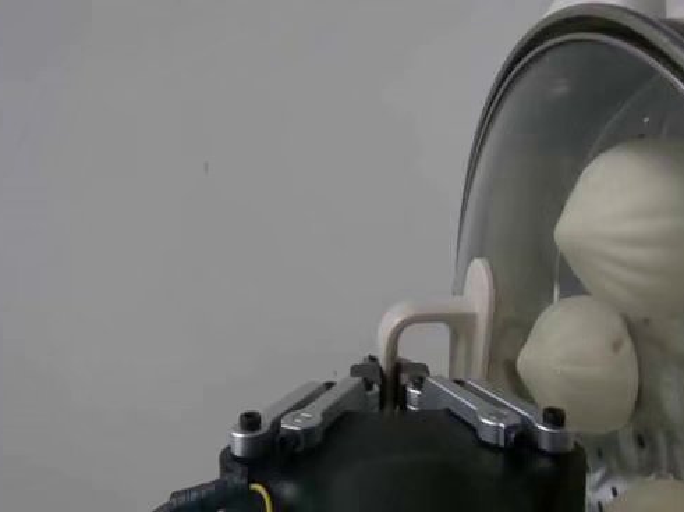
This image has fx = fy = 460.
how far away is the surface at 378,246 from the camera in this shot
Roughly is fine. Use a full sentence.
Measured from the camera, the surface at 378,246 is 0.49m away.
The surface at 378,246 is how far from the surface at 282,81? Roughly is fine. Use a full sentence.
The surface at 282,81 and the surface at 378,246 sit about 0.20m from each other.
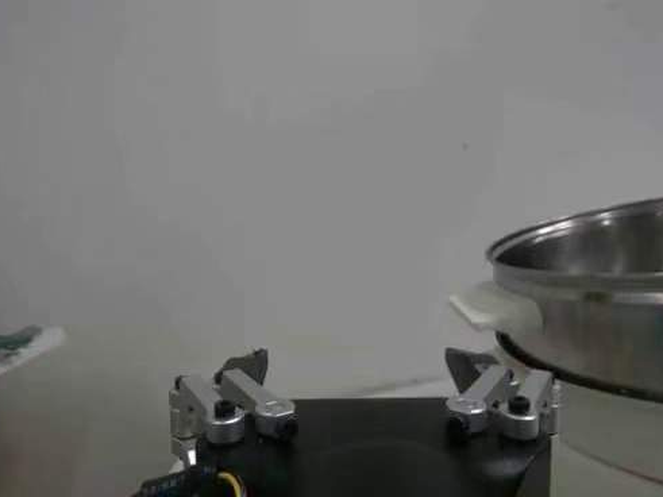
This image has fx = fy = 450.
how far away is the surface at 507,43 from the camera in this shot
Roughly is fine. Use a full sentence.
Measured from the camera, the surface at 507,43 is 0.59m away.
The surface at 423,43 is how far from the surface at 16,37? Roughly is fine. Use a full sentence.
The surface at 16,37 and the surface at 423,43 sit about 0.55m from each other.
